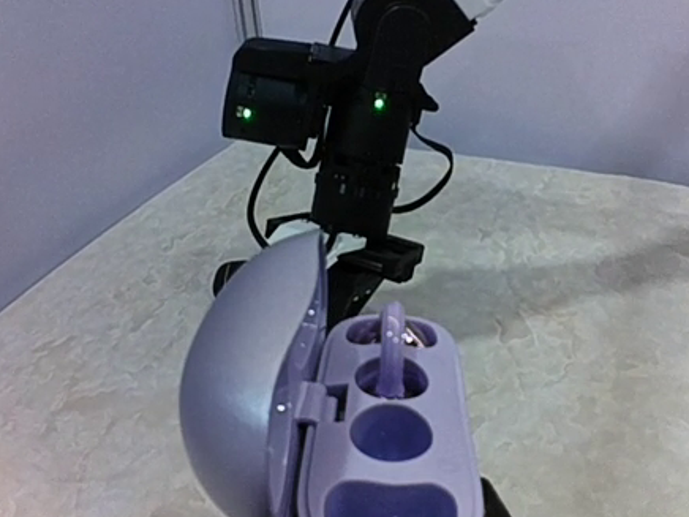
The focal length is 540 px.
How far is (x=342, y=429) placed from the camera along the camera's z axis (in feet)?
0.267

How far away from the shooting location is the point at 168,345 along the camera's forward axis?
1.515ft

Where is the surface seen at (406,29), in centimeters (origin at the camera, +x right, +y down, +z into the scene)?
(3.5, -13.4, 29.3)

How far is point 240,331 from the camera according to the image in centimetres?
7.3

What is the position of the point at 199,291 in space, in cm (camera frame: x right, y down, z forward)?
(-14.4, 3.4, 52.5)

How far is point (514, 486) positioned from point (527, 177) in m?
0.443

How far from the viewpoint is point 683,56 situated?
1.851 ft

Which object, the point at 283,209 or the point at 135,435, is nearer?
the point at 135,435

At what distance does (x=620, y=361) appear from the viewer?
383 mm

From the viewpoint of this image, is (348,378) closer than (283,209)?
Yes

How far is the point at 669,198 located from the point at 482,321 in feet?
1.107

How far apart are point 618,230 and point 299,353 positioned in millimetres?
553

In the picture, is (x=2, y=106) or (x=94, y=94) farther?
(x=94, y=94)

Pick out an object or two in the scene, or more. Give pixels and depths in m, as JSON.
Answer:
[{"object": "open case", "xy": [389, 486], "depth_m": 0.072}]

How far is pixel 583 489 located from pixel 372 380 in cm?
28.0

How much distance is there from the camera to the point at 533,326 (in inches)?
17.00

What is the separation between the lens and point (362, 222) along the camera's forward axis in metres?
0.356

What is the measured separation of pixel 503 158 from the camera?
0.771 m
